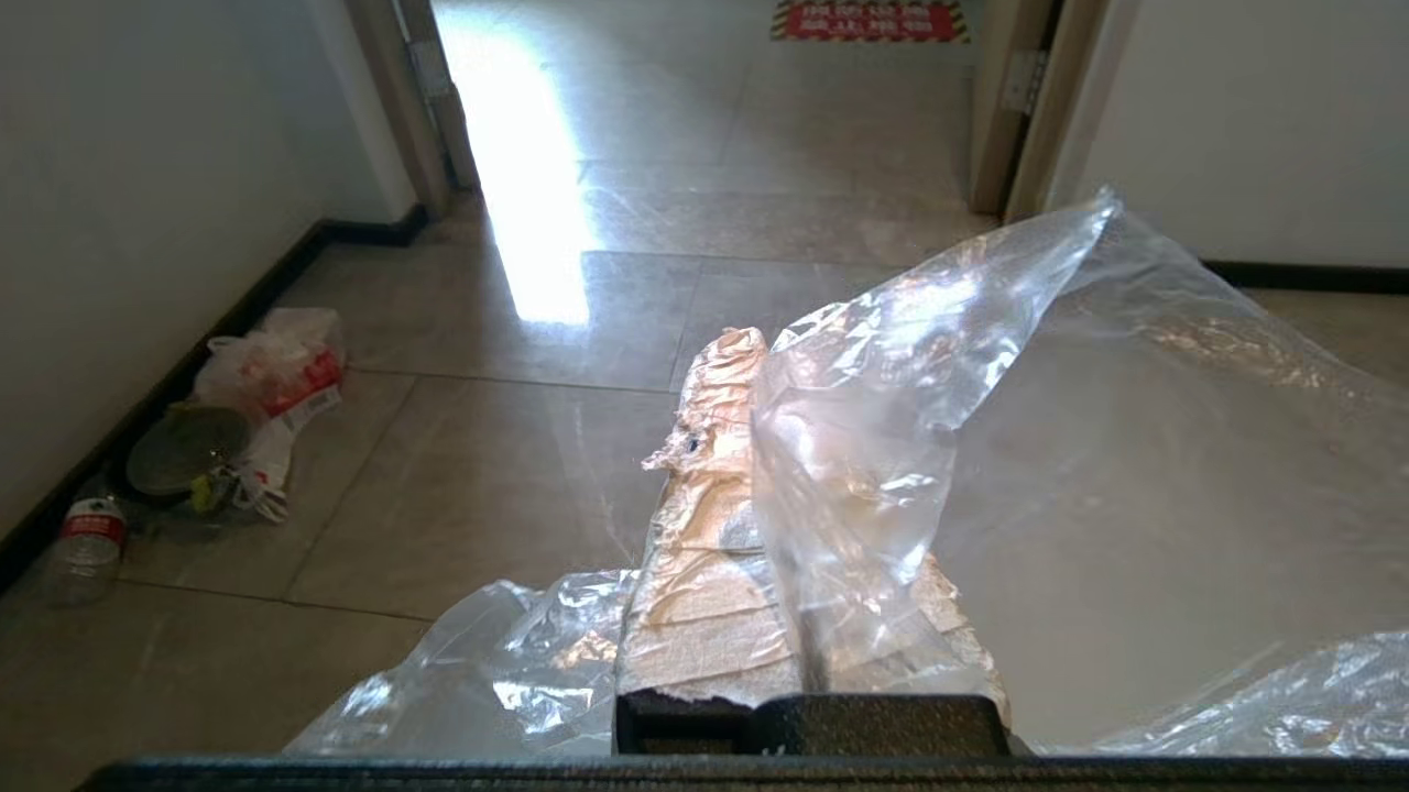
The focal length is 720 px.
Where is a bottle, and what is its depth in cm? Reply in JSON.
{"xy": [85, 559], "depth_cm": 87.4}
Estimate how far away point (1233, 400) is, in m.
1.04
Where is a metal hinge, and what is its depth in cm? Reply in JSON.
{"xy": [1029, 58], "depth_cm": 119.1}
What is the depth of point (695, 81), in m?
1.98
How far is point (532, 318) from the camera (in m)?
1.24
